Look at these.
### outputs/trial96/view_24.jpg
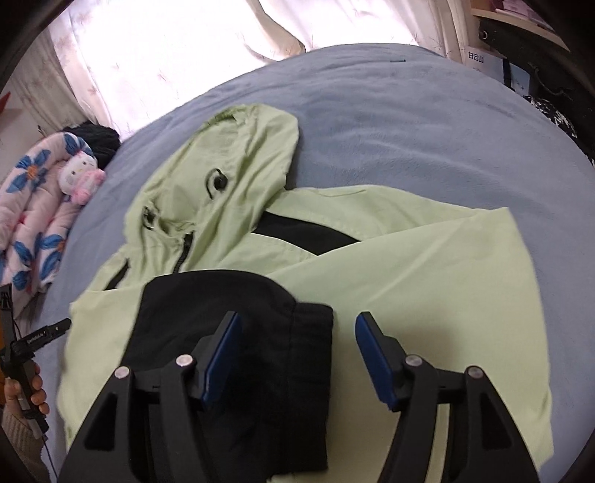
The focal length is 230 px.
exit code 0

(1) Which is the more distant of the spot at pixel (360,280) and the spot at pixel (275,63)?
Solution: The spot at pixel (275,63).
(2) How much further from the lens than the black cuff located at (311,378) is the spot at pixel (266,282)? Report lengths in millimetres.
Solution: 43 mm.
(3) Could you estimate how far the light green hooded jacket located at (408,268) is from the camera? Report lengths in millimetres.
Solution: 142 mm.
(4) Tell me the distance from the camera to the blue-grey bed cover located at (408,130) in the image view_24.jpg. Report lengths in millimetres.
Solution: 226 mm.
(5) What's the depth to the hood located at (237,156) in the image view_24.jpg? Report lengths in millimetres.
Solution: 237 mm.
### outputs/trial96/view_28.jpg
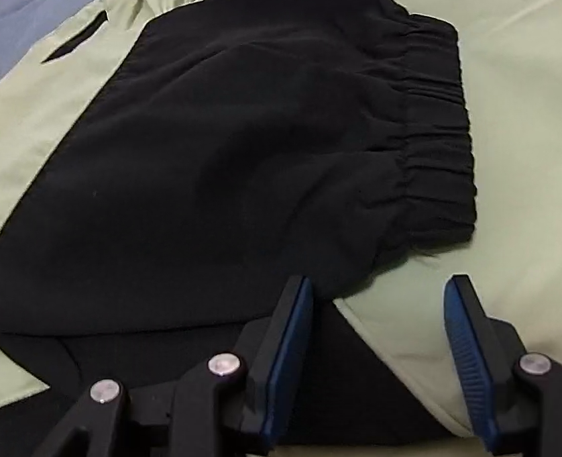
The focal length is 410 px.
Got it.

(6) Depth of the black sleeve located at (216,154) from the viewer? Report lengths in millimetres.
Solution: 151 mm.
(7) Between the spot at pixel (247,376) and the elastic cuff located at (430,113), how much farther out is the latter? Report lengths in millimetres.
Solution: 58 mm.
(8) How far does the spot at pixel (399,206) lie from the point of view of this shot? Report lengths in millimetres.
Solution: 130 mm.
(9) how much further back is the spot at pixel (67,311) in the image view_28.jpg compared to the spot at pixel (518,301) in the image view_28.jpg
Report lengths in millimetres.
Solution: 45 mm.
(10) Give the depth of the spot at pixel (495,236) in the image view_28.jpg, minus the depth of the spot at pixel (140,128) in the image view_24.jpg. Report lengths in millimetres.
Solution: -669 mm.
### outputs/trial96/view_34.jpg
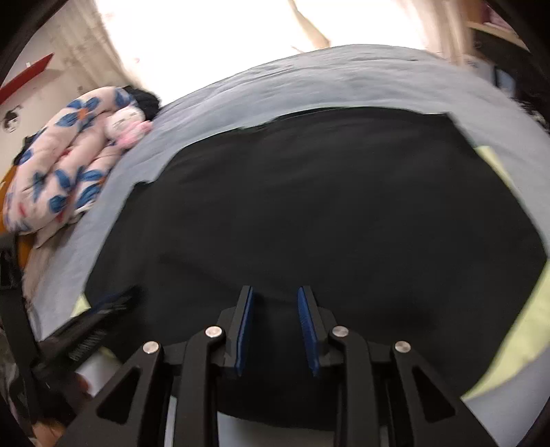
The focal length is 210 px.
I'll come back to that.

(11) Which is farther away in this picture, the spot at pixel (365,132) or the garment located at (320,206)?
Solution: The spot at pixel (365,132).
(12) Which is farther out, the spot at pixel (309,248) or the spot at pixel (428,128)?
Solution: The spot at pixel (428,128).
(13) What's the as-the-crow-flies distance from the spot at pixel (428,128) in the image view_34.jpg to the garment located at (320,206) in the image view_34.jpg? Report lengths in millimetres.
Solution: 168 mm.
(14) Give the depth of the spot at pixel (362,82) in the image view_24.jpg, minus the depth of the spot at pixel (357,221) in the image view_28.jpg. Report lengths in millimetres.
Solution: 197 mm.
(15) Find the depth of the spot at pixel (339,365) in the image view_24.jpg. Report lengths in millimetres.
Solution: 123 mm.
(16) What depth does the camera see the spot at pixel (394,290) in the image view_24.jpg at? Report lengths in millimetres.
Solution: 136 mm.
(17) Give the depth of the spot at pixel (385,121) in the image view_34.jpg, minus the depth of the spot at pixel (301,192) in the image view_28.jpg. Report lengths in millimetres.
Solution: 39 mm.
